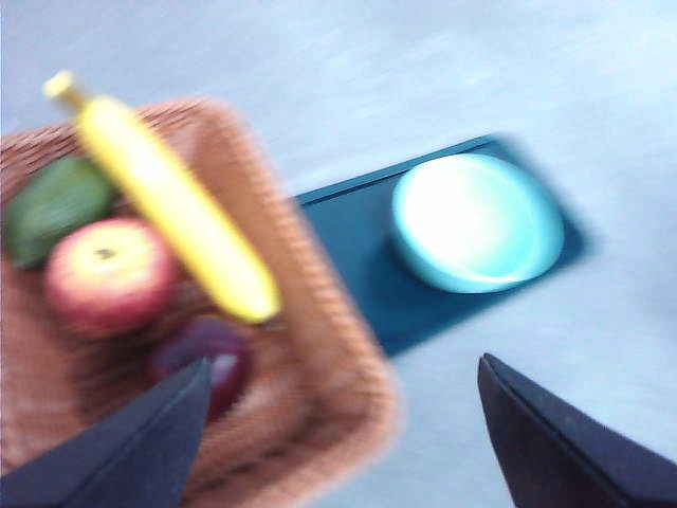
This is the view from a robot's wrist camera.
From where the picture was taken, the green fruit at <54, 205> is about 0.31 meters away.
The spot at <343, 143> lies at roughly 0.48 meters from the camera.
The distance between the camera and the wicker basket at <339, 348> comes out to 0.30 meters.
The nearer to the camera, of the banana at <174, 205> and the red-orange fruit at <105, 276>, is the red-orange fruit.
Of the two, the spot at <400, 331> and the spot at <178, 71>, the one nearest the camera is the spot at <400, 331>.
